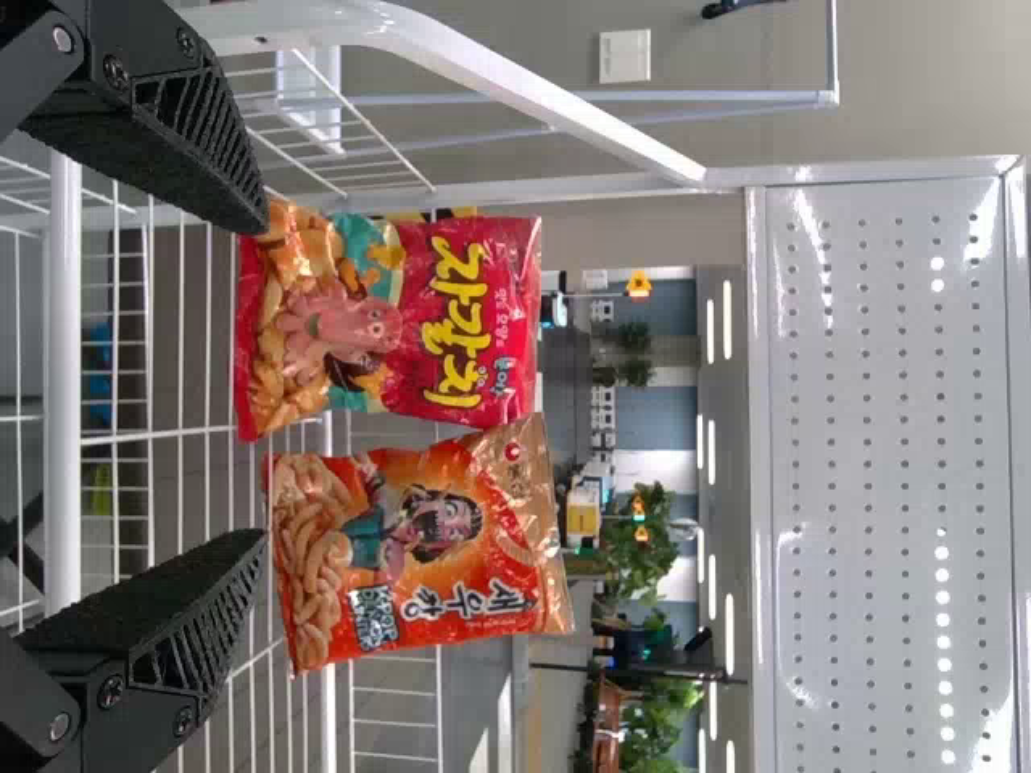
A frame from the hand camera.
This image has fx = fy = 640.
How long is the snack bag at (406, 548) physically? 208 millimeters
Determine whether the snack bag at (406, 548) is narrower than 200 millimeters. Yes
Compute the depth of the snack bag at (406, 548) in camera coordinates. 454 millimeters
